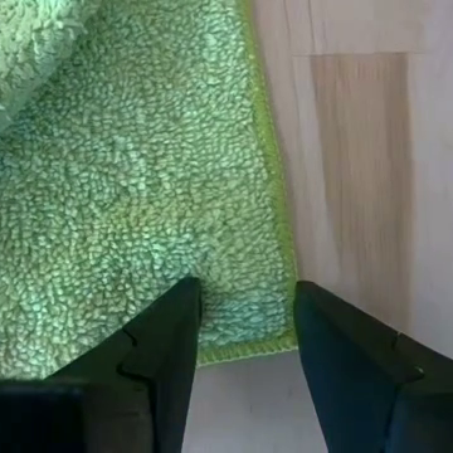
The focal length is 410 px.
the lime-green towel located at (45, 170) horizontal offset from tool tip = Left: 5 centimeters.
the lime-green towel depth value = 10 centimeters.
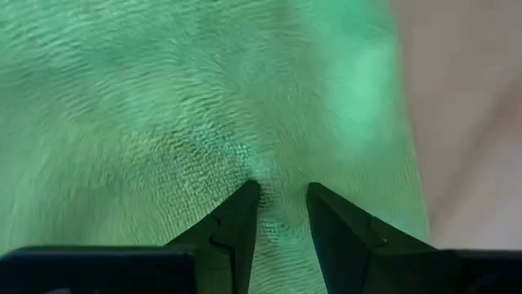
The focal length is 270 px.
the green towel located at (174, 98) horizontal offset from tool tip = Left: 4 centimeters.
the green towel depth value = 10 centimeters.
